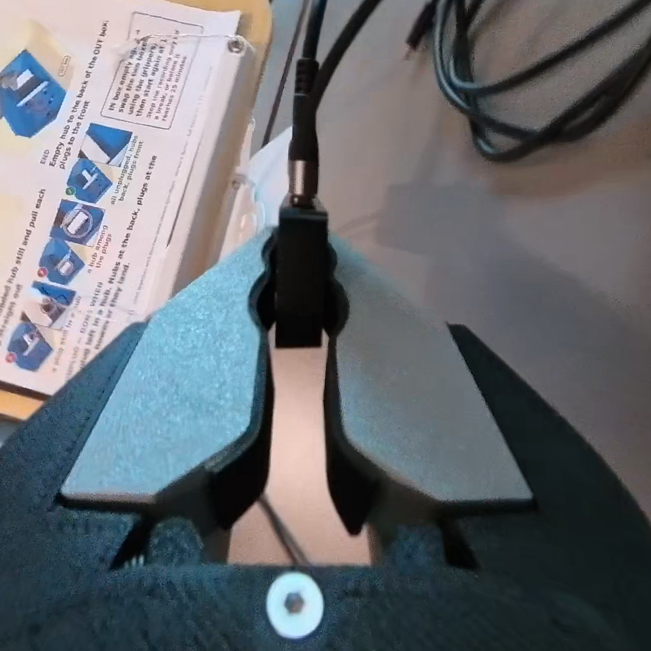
Compared with the point at (437, 132), is the point at (522, 248) closer to the camera? Reply YES or NO. -> YES
Can you tell if the point at (11, 288) is more than 18 centimeters away from the camera? Reply YES or NO. -> YES
Which has the larger distance to the camera, the point at (566, 50) or the point at (375, 180)? -> the point at (375, 180)
What distance is the point at (357, 329) from the camera at? No need to be exact. -> around 9 centimeters
From the camera, how far is the point at (245, 266)? No need to be exact. -> around 11 centimeters
Taking depth into account, what's the distance between the point at (437, 132) and the point at (11, 288)? No need to be exact. -> around 28 centimeters
